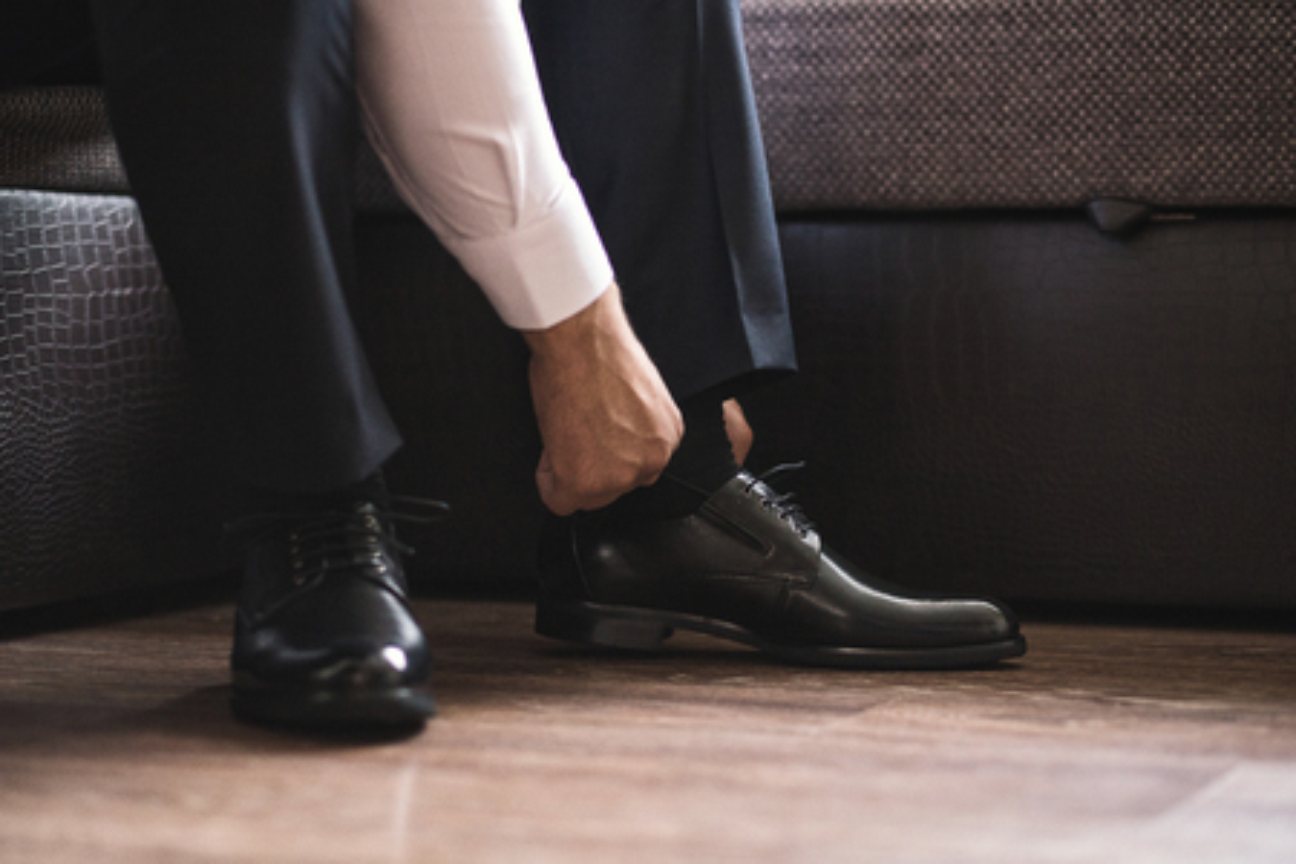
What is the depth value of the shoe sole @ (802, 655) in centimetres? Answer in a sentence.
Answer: From the lens, the shoe sole @ (802, 655) is about 116.8 centimeters away.
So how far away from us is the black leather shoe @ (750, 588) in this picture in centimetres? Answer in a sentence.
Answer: The black leather shoe @ (750, 588) appears at a camera distance of 117.9 centimeters.
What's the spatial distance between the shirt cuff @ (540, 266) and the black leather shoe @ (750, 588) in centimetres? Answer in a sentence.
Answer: A straight line from the shirt cuff @ (540, 266) to the black leather shoe @ (750, 588) would be 25.4 centimeters long.
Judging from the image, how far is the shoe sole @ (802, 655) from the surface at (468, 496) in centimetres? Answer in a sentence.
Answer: The surface at (468, 496) lies at a distance from the shoe sole @ (802, 655) of about 35.2 centimeters.
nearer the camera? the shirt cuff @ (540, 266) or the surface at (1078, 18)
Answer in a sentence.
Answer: When the shirt cuff @ (540, 266) and the surface at (1078, 18) are compared by distance to the camera, the closer is the shirt cuff @ (540, 266).
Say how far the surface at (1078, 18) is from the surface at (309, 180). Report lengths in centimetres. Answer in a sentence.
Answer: From the surface at (1078, 18) to the surface at (309, 180) it is 57.3 centimeters.
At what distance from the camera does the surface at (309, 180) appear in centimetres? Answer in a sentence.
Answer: Along the camera's viewing axis, the surface at (309, 180) is 100.9 centimeters out.
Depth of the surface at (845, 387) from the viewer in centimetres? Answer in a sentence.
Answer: Relative to the camera, the surface at (845, 387) sits at a depth of 135.3 centimeters.
